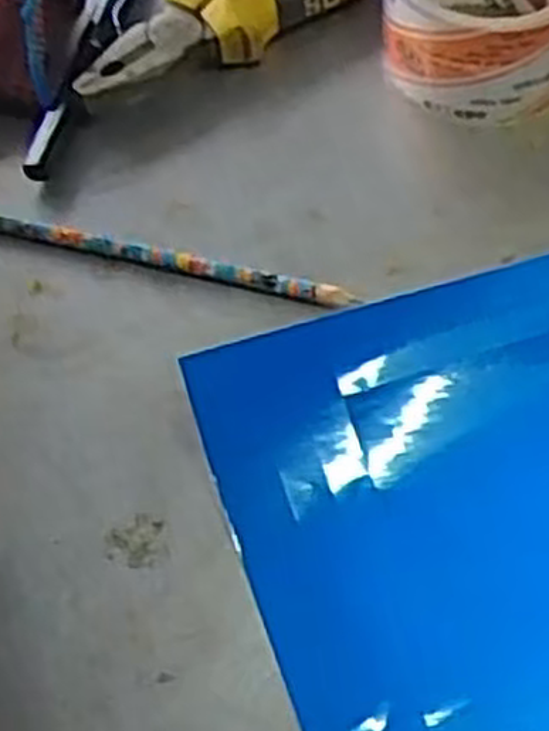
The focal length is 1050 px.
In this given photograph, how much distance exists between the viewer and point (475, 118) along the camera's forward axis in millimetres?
457

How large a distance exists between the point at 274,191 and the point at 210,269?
4.9 centimetres

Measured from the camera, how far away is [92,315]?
418mm

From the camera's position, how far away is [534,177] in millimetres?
440

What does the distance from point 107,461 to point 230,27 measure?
208 millimetres

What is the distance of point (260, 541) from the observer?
1.149ft

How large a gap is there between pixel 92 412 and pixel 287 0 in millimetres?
216

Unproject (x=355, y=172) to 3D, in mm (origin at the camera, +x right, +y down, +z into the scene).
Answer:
(35, -81, 443)

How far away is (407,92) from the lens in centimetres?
46.8

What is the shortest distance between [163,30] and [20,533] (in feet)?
0.762

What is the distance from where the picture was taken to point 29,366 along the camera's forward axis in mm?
408

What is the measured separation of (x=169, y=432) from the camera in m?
0.387

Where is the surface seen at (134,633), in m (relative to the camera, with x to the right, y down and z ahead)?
(-0.044, 0.087, 0.344)

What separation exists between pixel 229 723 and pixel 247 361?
0.118 metres

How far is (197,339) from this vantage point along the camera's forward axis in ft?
1.346

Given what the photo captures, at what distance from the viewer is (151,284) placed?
42.3cm

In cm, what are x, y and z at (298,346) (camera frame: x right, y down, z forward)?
(0.9, -0.6, 36.6)
